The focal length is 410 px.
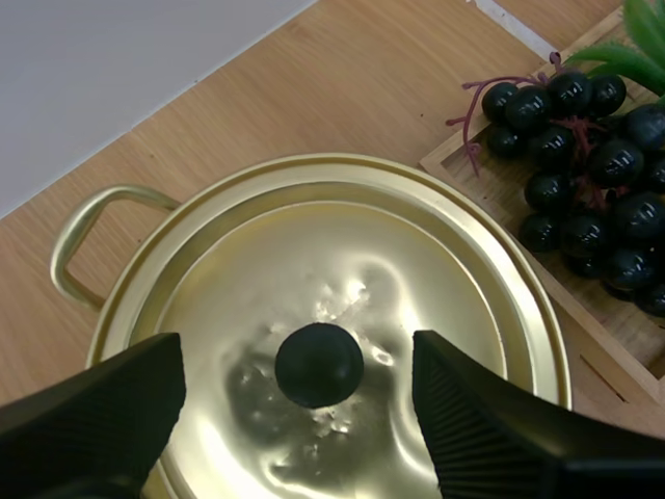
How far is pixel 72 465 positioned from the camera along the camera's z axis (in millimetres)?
69

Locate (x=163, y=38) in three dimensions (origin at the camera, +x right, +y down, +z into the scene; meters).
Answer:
(-0.124, -0.147, 0.281)

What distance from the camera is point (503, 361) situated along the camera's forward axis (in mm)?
145

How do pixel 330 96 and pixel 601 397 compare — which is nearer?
pixel 601 397

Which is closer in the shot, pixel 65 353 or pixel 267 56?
pixel 65 353

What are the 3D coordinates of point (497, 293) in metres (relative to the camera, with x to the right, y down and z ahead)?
(0.059, 0.017, 0.151)

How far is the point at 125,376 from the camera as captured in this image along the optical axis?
0.09 metres

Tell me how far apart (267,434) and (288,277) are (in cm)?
5.6

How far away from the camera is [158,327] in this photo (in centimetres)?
15.5

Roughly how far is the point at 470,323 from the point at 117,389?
11.5 cm

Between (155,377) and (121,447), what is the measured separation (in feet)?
0.06

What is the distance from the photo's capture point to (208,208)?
0.16 metres

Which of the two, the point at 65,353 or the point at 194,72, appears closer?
the point at 65,353

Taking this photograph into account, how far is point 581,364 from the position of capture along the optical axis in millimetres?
209

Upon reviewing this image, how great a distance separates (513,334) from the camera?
0.481 ft

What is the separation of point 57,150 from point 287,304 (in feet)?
0.69

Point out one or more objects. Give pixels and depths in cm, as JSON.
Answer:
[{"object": "shiny gold metal lid", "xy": [354, 248], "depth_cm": 15.9}]

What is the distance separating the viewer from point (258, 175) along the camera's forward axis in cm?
16.5
